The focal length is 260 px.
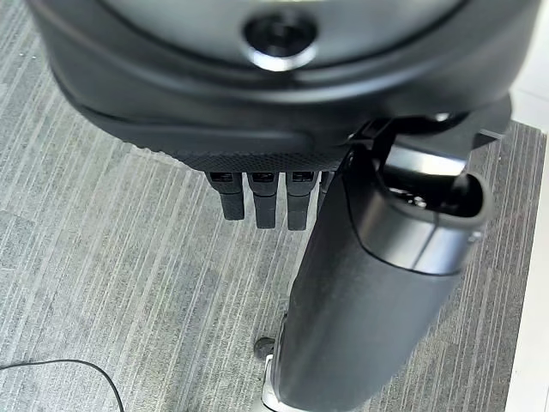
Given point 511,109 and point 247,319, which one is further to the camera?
point 247,319

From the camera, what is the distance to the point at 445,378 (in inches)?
24.44

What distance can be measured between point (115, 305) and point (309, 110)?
2.338 ft

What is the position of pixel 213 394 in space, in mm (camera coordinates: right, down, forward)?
(-165, 404, 591)

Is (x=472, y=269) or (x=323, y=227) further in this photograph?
(x=472, y=269)

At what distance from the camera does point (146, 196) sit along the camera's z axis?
631 mm

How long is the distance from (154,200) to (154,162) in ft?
0.31

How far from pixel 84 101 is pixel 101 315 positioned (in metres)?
0.70

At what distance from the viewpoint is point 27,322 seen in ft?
1.91

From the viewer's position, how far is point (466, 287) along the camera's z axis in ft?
2.13

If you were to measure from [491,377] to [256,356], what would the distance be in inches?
22.81

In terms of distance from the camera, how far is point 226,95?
5.1 centimetres

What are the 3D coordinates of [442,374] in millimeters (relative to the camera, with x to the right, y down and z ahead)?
(376, 379, 621)

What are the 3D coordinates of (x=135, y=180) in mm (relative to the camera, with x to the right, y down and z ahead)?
(-366, -88, 633)

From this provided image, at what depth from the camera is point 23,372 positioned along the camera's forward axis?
1.866ft

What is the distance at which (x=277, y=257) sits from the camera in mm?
633

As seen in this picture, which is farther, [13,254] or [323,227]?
[13,254]

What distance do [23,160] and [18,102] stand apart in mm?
152

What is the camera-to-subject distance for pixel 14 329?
578mm

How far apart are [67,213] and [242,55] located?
761mm

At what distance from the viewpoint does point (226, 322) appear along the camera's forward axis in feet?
2.00
